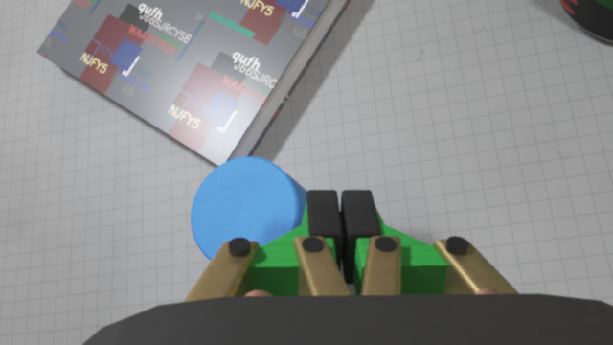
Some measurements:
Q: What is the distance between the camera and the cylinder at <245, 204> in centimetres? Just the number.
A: 18.5
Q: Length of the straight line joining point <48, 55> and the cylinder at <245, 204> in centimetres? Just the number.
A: 17.0
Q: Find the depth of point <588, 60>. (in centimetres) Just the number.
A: 22.9
